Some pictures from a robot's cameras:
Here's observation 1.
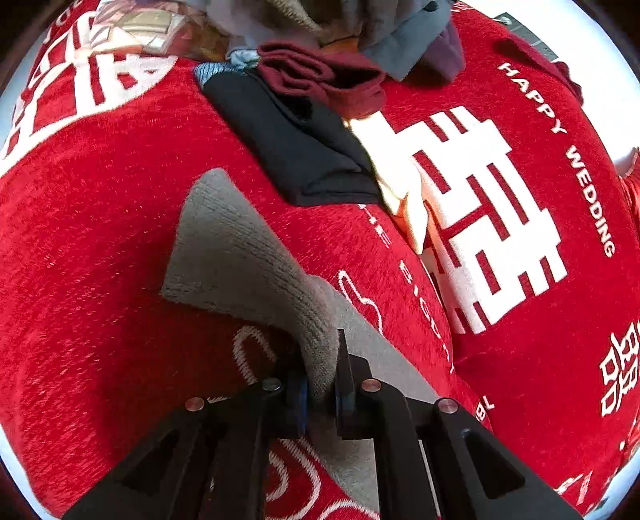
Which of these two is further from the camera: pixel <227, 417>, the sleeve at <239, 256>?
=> the sleeve at <239, 256>
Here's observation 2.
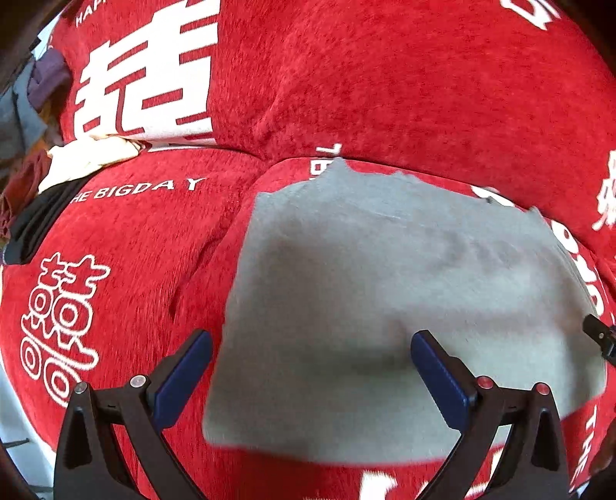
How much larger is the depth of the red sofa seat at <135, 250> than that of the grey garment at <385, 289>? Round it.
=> ~5 cm
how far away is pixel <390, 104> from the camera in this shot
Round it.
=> ~21 cm
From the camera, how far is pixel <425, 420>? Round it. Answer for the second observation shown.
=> ~10 cm
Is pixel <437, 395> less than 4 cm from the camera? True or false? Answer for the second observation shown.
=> false
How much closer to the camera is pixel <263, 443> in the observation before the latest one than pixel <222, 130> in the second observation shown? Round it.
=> 23 cm
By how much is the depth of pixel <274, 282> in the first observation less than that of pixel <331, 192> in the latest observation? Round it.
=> 14 cm
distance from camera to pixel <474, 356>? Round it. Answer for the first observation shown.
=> ~37 cm
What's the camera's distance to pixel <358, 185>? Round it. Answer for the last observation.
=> ~25 cm
